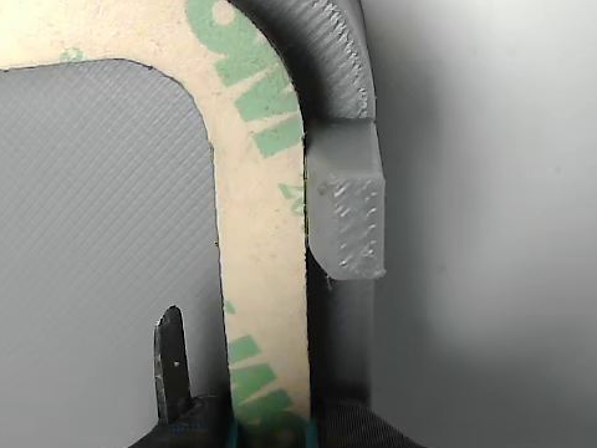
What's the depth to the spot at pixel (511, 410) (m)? 0.188
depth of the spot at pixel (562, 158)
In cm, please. 16.3
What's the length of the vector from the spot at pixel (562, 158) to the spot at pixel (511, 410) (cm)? 6.1
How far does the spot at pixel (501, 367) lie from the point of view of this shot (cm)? 18.3
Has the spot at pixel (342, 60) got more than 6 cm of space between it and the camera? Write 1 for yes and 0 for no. 1
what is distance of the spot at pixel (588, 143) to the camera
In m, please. 0.161
